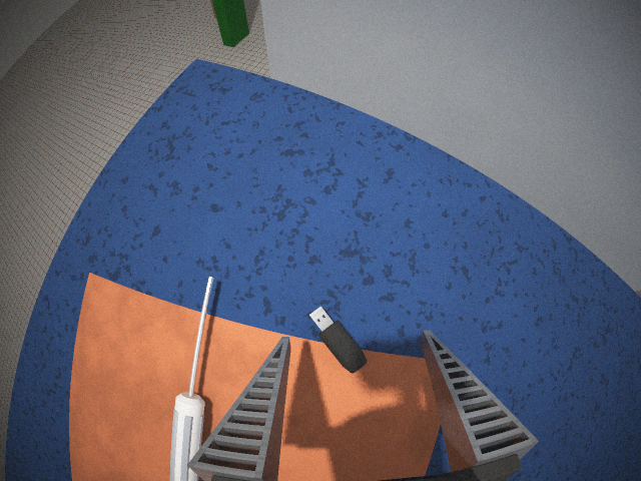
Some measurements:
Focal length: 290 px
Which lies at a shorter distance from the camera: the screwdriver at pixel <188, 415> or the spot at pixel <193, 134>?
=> screwdriver at pixel <188, 415>
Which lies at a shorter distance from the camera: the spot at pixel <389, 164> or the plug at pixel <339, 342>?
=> plug at pixel <339, 342>
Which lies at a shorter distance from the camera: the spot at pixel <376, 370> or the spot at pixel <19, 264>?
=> spot at pixel <376, 370>
